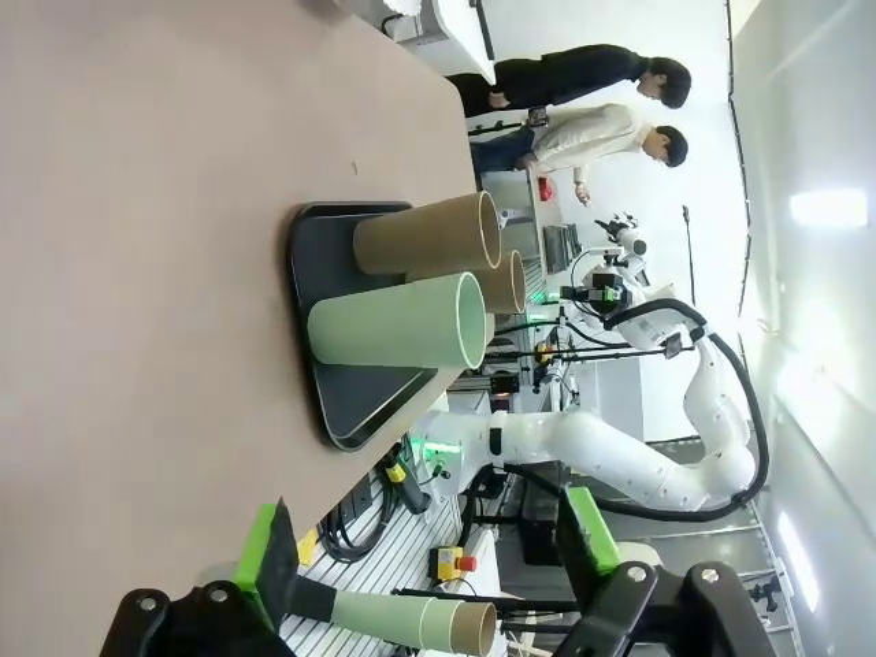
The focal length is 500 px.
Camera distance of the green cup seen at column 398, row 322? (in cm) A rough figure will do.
That's 42 centimetres.
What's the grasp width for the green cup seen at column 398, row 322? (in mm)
Roughly 71 millimetres.
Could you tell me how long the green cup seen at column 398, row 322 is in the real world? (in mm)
It comes to about 172 millimetres.
